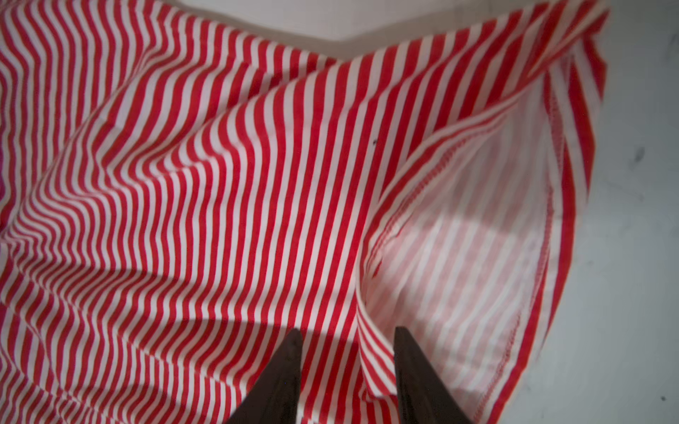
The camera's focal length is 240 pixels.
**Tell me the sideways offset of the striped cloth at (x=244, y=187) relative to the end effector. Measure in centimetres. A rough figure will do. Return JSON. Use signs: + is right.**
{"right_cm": -6}

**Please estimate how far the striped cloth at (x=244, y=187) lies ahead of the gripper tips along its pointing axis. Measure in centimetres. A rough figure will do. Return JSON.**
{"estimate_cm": 8}

